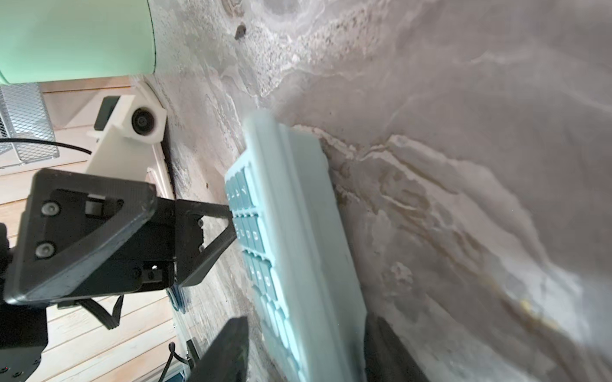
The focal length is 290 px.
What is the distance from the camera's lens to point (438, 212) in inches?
3.55

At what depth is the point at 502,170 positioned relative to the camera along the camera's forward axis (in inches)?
2.84

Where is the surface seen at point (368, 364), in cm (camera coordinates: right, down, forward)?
(1.9, 4.7, 9.0)

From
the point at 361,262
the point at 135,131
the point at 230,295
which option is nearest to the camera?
the point at 361,262

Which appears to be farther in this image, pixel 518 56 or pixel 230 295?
pixel 230 295

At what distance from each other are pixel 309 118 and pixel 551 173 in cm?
8.9

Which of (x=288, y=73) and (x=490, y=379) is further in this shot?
(x=288, y=73)

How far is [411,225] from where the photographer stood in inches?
3.94

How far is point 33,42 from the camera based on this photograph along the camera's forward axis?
0.850 ft

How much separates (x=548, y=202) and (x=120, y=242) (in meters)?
0.176

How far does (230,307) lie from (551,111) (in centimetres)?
32.6

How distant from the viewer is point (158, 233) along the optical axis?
0.745 ft

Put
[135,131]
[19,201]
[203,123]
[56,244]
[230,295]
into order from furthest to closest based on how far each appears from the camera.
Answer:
1. [19,201]
2. [230,295]
3. [203,123]
4. [135,131]
5. [56,244]

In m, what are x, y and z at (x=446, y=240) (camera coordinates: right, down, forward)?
(0.043, 0.014, 0.091)

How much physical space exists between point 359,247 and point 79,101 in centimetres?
66.5

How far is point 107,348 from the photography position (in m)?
0.775

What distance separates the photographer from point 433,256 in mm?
96

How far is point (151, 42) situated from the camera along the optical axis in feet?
1.030

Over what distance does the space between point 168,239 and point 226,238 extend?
5.5cm

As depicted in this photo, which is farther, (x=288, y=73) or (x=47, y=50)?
(x=47, y=50)

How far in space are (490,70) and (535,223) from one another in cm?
3.6

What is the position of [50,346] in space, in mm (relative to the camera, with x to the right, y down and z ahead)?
(-576, 325, 691)

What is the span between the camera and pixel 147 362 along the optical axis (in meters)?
0.861
